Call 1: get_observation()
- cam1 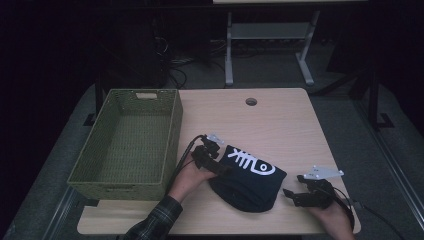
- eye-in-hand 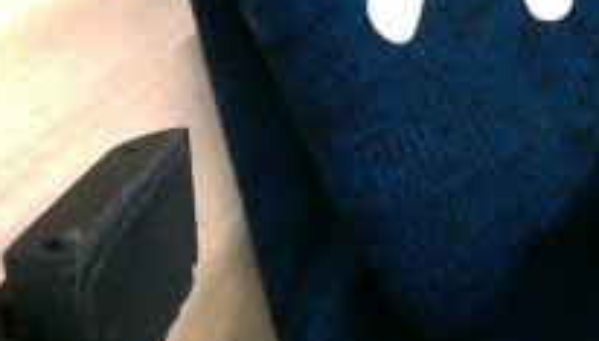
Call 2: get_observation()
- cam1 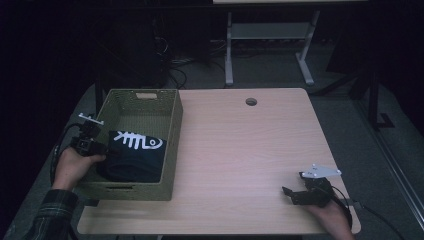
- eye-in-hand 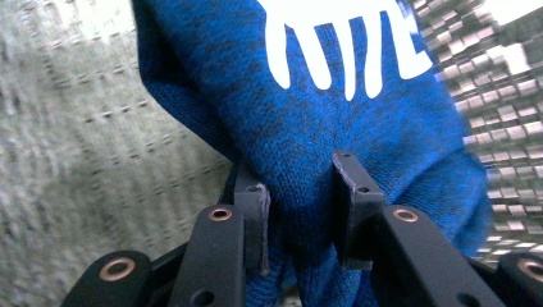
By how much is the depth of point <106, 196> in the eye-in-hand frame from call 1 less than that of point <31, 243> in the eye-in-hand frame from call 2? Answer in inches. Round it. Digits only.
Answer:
3
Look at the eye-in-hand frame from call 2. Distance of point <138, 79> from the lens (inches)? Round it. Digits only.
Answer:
7
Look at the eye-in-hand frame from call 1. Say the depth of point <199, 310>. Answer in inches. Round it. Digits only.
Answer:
5
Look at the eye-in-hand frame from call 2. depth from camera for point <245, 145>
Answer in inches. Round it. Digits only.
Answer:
3
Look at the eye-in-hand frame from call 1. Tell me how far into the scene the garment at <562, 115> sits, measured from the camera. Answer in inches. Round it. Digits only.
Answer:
4
